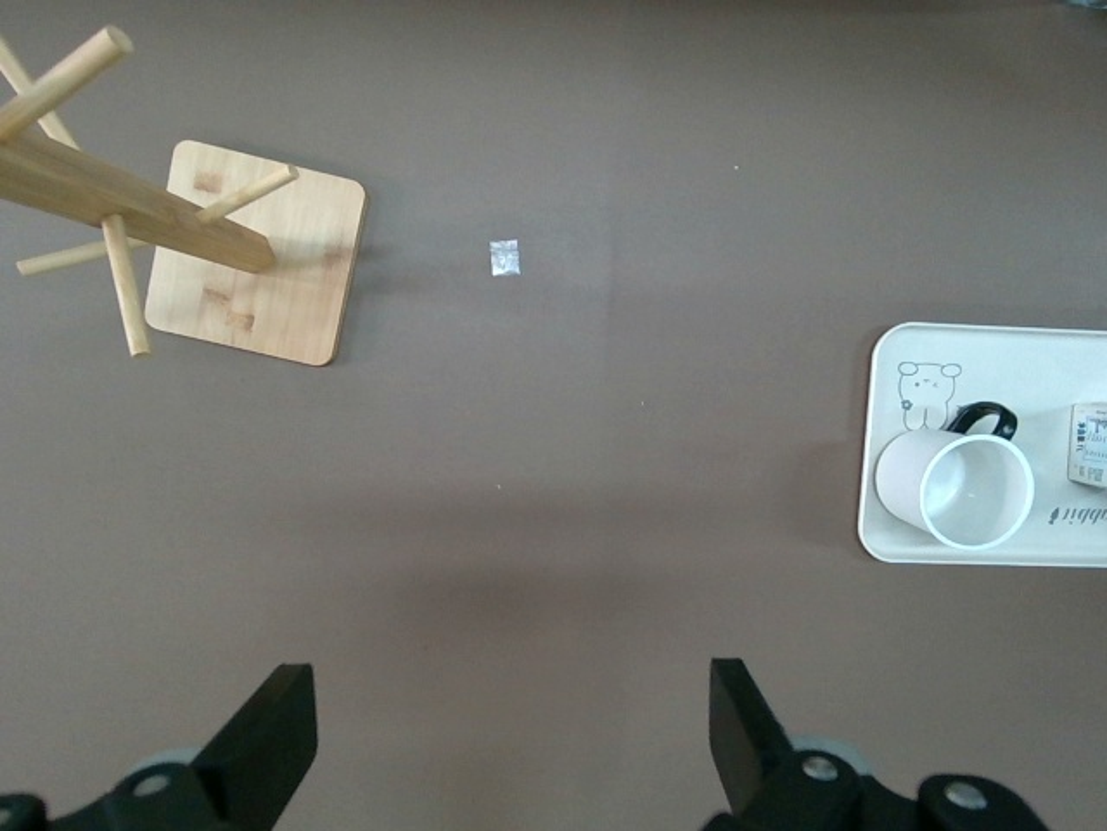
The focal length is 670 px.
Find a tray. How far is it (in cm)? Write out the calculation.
Position in the image: (1035, 371)
Edge pixels: (981, 562), (988, 325)
Size in the image = √((988 - 981)² + (562 - 325)²) = 237 px
Actual size ≈ 22.1 cm
Distance = focal length × actual size / size in the image = 670 × 22.1 / 237 = 62.5 cm
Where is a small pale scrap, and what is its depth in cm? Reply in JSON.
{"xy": [505, 250], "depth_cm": 58.3}
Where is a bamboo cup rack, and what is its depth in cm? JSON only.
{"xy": [260, 284], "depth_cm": 56.9}
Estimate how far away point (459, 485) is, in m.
0.601
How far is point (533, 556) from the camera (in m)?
0.609
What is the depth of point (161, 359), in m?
0.579
